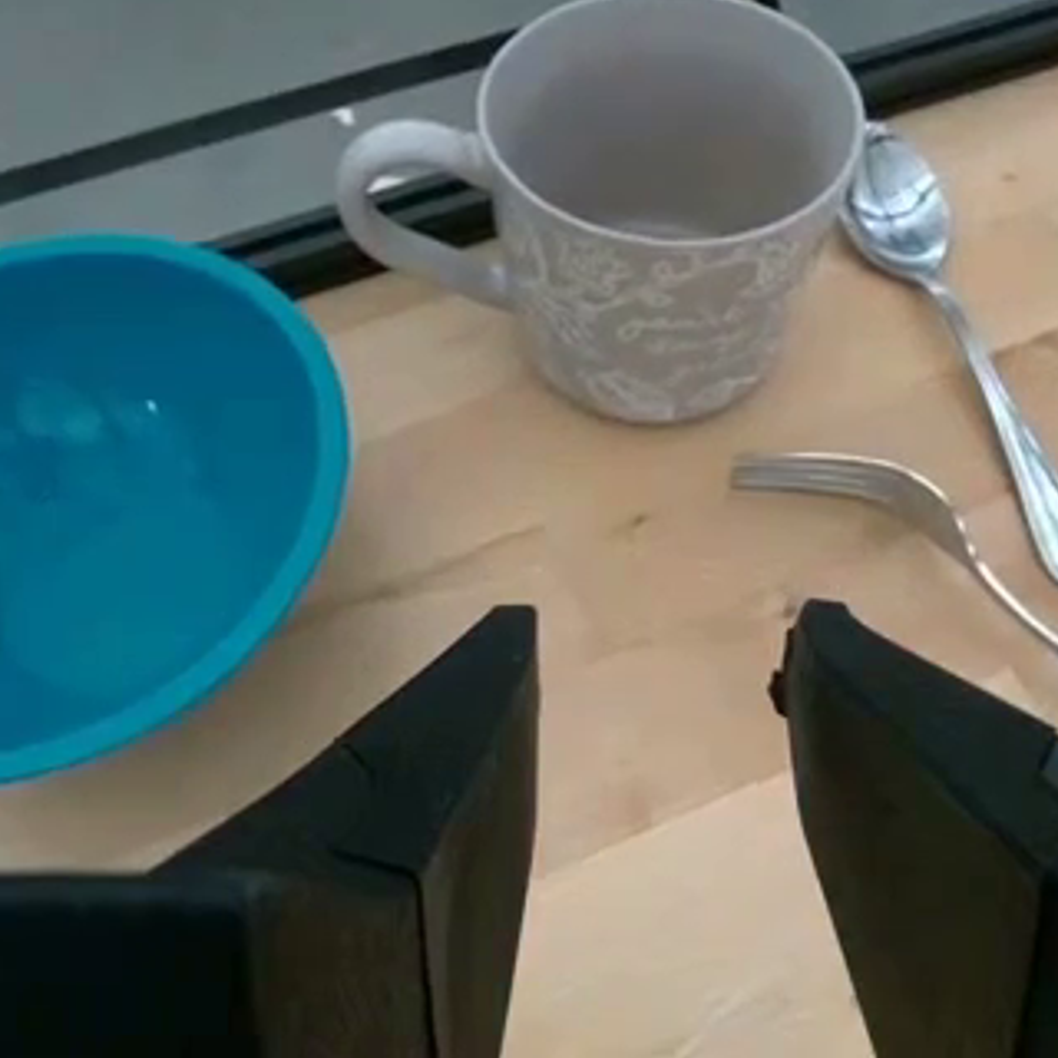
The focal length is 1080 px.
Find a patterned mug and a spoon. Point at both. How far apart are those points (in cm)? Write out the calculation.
Patterned mug: at (666, 203), depth ≈ 36.1 cm
Spoon: at (980, 335), depth ≈ 36.0 cm
Difference in the image plane ≈ 11.5 cm
Depth difference = 36.1 - 36.0 = 0.1 cm
Total distance = √(difference in the image plane² + depth difference²) = √(11.5² + 0.1²) = 11.5 cm
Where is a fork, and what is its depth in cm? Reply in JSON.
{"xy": [1043, 633], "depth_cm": 29.6}
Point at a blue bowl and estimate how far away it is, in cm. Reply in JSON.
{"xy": [18, 500], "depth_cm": 30.6}
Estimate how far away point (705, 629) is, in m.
0.306
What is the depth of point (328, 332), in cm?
36.4
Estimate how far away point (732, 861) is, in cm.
27.3
